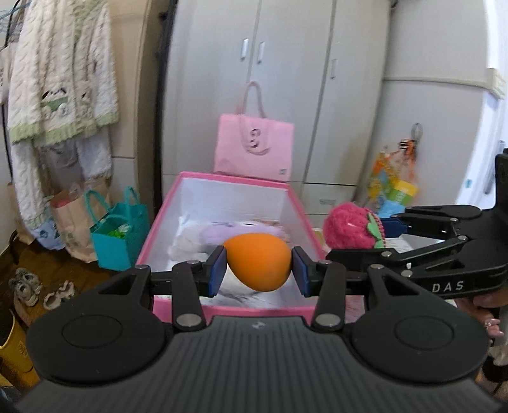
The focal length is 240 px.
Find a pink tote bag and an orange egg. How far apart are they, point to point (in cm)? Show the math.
Pink tote bag: pixel (253, 146), depth ≈ 95.8 cm
Orange egg: pixel (258, 258), depth ≈ 13.6 cm
Difference across the image ≈ 23.9 cm
Depth difference = 95.8 − 13.6 = 82.2 cm
Total distance = √(difference across the image² + depth difference²) = √(23.9² + 82.2²) = 85.6 cm
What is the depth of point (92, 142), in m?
0.913
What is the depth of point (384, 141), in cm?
108.1
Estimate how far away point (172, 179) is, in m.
1.073
